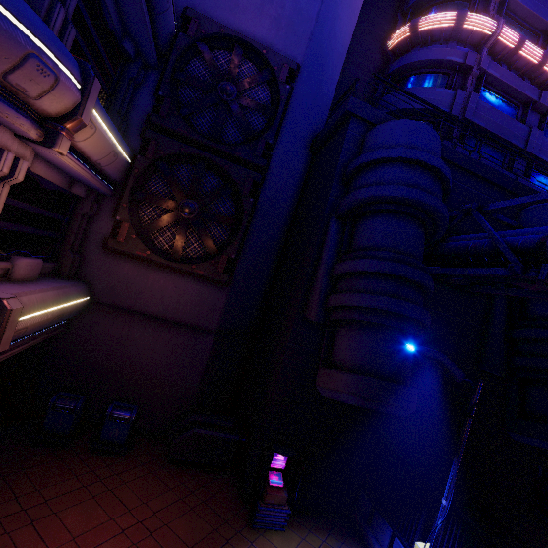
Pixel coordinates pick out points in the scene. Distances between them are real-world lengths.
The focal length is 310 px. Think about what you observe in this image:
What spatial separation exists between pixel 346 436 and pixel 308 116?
1267cm

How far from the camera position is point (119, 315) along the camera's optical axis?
11.1 m

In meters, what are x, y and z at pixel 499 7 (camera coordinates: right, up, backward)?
(13.10, 15.49, -17.94)

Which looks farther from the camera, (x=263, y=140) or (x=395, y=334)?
(x=263, y=140)

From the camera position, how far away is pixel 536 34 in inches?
738

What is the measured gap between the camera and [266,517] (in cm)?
855

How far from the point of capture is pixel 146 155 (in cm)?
1018

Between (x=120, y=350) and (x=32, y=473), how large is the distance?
3869 millimetres

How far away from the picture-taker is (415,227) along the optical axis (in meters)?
8.90

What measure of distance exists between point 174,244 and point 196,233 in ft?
2.70

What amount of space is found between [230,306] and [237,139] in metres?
6.16

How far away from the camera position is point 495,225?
12.3 meters

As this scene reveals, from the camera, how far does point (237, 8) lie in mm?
11606

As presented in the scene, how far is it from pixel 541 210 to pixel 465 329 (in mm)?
5366

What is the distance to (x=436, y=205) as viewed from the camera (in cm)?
854

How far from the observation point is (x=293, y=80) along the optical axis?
11.9 meters

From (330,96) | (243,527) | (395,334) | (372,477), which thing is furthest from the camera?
(330,96)

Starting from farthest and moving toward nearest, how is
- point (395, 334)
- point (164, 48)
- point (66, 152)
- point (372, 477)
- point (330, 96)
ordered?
point (330, 96)
point (164, 48)
point (372, 477)
point (395, 334)
point (66, 152)

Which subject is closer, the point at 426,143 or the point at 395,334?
the point at 395,334

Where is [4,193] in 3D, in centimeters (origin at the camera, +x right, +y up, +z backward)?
(-518, 156, -621)

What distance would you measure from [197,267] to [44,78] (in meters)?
6.32

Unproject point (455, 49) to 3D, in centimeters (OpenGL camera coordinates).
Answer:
(1015, 1257, -1736)
